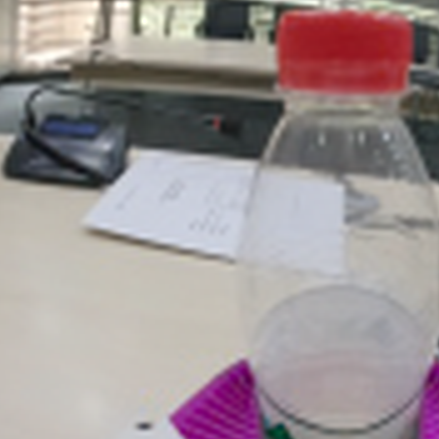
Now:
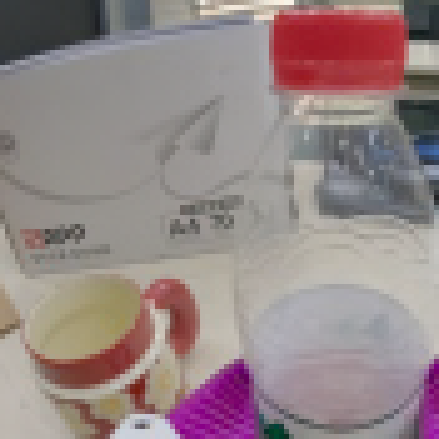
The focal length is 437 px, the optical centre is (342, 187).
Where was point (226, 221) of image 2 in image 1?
out of view
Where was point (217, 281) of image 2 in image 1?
out of view
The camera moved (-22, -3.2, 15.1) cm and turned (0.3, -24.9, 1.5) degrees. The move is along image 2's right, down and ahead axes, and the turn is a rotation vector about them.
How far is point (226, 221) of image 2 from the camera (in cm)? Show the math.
Same point in image 1: out of view, so can't triangulate
Depth by eye ~ 41.6 cm
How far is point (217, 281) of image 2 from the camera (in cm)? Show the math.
Same point in image 1: out of view, so can't triangulate
Depth by eye ~ 38.3 cm
